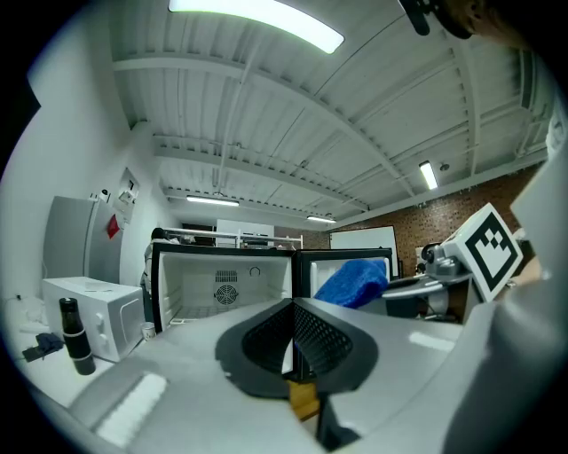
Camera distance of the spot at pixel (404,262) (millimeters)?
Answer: Roughly 2929 millimeters
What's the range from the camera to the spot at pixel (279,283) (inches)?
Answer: Roughly 18.4 inches
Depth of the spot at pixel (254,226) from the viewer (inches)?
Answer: Roughly 156.2 inches
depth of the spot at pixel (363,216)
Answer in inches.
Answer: Roughly 160.1 inches
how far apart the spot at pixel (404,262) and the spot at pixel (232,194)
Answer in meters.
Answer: Roughly 4.975 meters
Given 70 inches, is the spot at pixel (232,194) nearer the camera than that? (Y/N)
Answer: N
